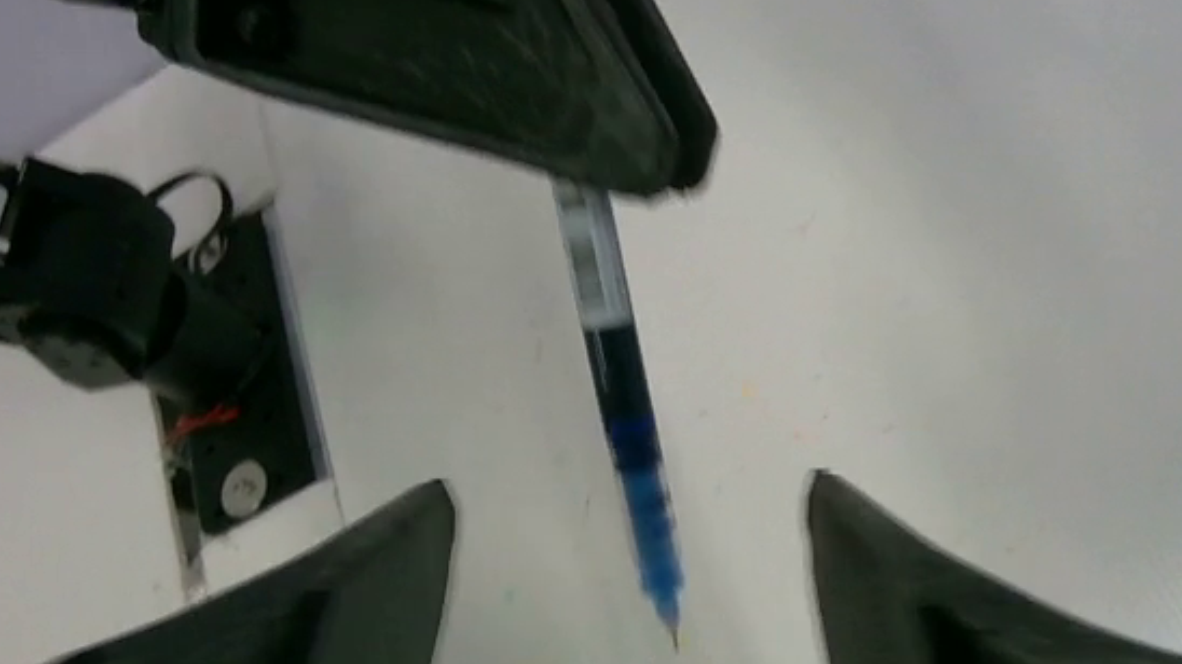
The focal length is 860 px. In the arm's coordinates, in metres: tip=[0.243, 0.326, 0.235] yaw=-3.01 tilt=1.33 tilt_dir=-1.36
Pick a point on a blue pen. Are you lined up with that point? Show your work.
Blue pen: pixel (585, 208)
Going straight down, the gripper lands at: (825, 651)
Gap right in the picture ≈ 0.003 m
Gap up in the picture ≈ 0.042 m
Picture right, in the arm's axes = (cos(yaw), sin(yaw)) = (cos(-3.01), sin(-3.01)) = (-0.991, -0.131)
Picture up, in the arm's axes = (-sin(yaw), cos(yaw)) = (0.131, -0.991)
Move = gap right · picture right + gap up · picture up = 0.003 · (-0.991, -0.131) + 0.042 · (0.131, -0.991) = (0.003, -0.042) m
Goal = tip + move = (0.243, 0.326) + (0.003, -0.042) = (0.246, 0.284) m
Distance to move = √(0.003² + (-0.042)²) = 0.042 m
Lined up (within 0.02 m)? 0.042 ≥ 0.02, so no
